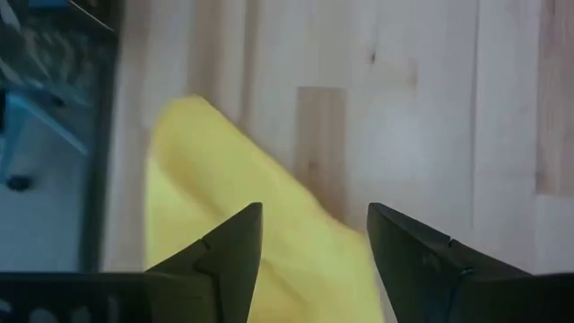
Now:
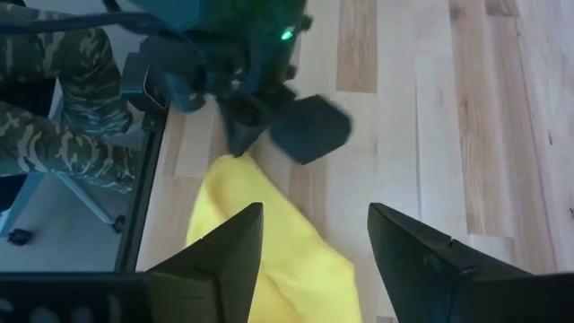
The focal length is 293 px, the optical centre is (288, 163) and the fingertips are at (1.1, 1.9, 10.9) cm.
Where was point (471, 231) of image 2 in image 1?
[540, 191]
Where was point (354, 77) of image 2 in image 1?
out of view
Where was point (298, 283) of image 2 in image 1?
[299, 266]
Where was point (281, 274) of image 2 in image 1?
[274, 254]
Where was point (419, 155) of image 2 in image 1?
[476, 89]
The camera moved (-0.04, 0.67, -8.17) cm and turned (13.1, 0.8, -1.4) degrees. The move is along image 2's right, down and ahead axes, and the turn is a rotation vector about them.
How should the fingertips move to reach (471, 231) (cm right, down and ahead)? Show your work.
Match in image 1: (540, 191)
Lens distortion: small
With the camera's turn undone = (540, 191) rotated by (-13.1, -0.8, 1.4) degrees = (544, 267)
Disparity in x = 544 - 471 = 73 px
Pixels from centre = 544 - 288 = 256 px
Depth = (focal length · move right - pixels from centre · move ahead) / disparity = (293 · (-0.04) - 256 · (-8.17)) / 73 = (-11.72 - (-2091.52)) / 73 = 2079.8 / 73 = 28.5 cm
Right of the camera ≈ 18.1 cm
Down from the camera ≈ 6.7 cm
From the fingertips = (right, down, depth) - fingertips = (18.1, 6.7, 28.5) - (1.1, 1.9, 10.9) = (17.0, 4.8, 17.6) cm
If I closed now, would that point be between the fingertips? no
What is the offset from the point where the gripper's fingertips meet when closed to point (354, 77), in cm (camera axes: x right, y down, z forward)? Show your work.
Match in image 1: out of view, so can't triangulate
Depth by eye ≈ 33.2 cm
Right of the camera = (x - centre x) · depth / focal length = (354 - 288) · 33.2 / 293 = 7.5 cm
Down from the camera = (y - centre y) · depth / focal length = (77 - 163) · 33.2 / 293 = -9.7 cm
From the fingertips = (right, down, depth) - fingertips = (7.5, -9.7, 33.2) - (1.1, 1.9, 10.9) = (6.4, -11.6, 22.3) cm
If I closed now, would that point be between the fingertips? no
